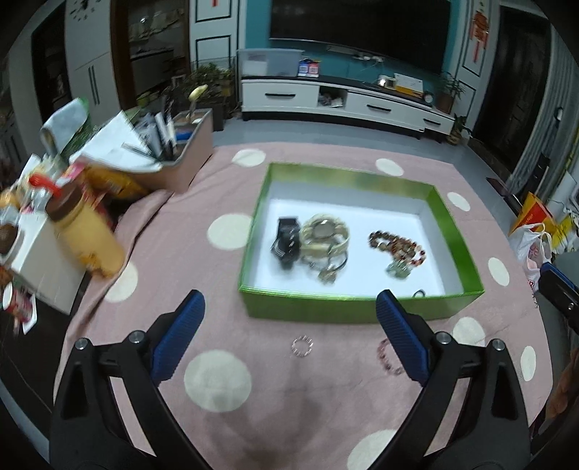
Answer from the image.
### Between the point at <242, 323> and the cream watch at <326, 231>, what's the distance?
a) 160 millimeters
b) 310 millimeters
a

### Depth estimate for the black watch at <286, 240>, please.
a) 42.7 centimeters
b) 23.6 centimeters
b

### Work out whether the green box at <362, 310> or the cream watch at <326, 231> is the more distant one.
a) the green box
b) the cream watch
b

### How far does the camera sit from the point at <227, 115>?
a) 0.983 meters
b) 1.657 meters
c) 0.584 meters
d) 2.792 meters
b

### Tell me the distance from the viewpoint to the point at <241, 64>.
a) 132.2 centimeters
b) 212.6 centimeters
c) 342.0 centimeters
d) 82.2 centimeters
a

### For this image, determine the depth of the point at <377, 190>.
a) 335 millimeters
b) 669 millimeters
a

